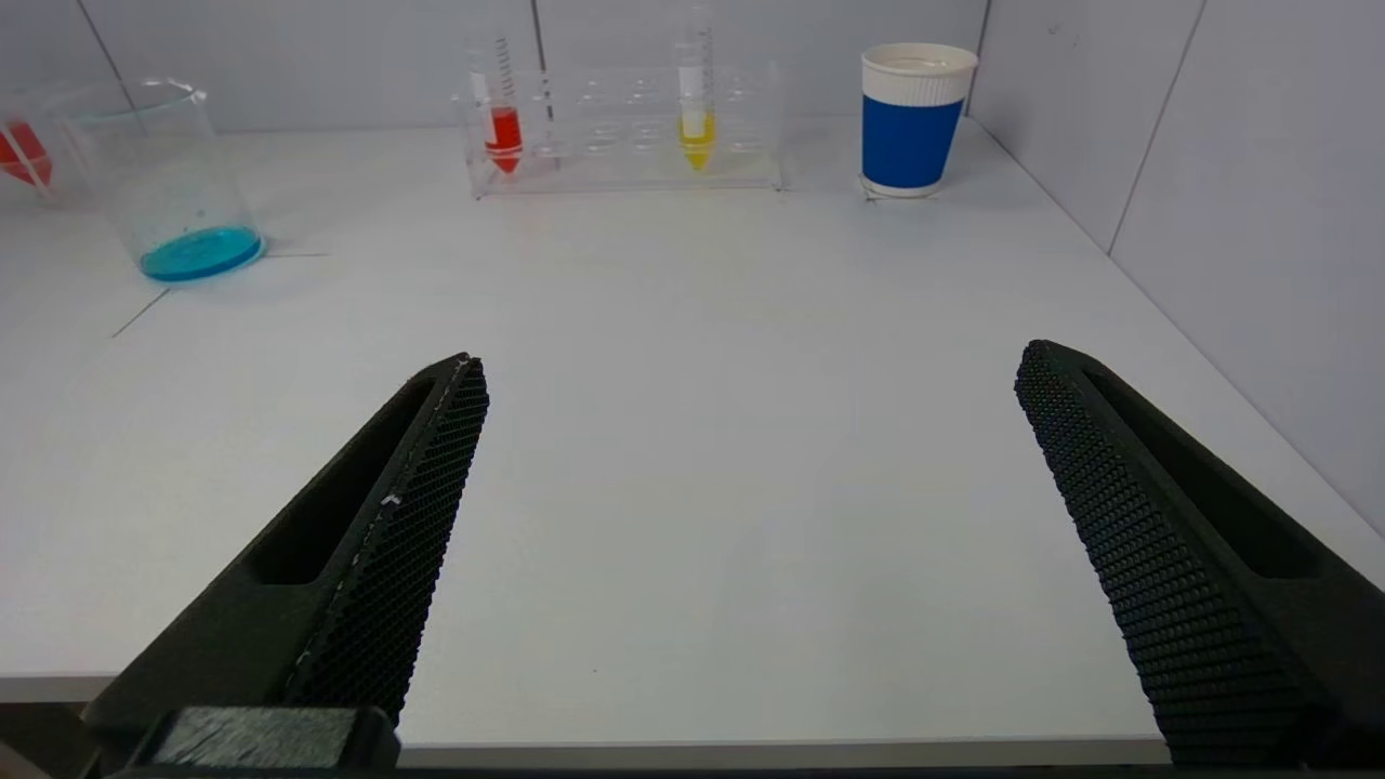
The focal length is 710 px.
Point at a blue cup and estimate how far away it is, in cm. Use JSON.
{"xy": [915, 74], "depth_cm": 45.4}
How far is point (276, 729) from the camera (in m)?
0.060
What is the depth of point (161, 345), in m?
0.387
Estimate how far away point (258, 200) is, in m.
0.547
